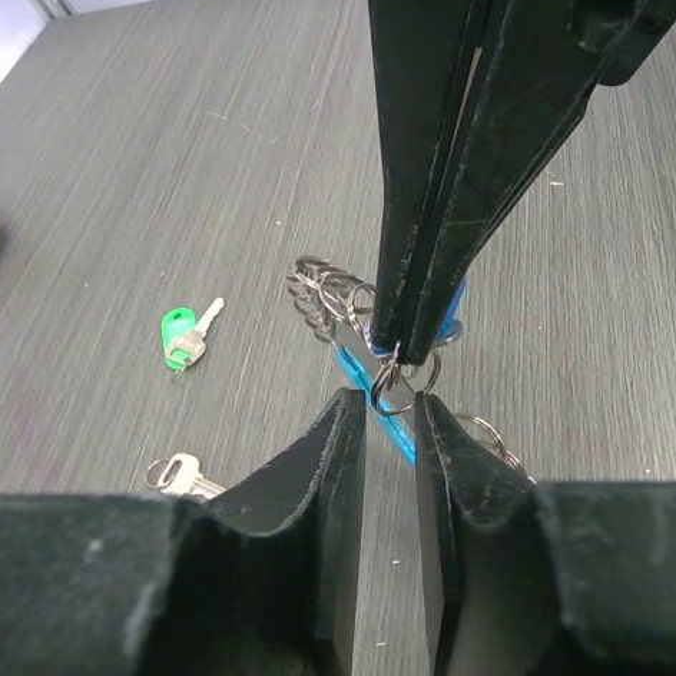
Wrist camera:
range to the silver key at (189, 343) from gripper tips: 24.3 cm
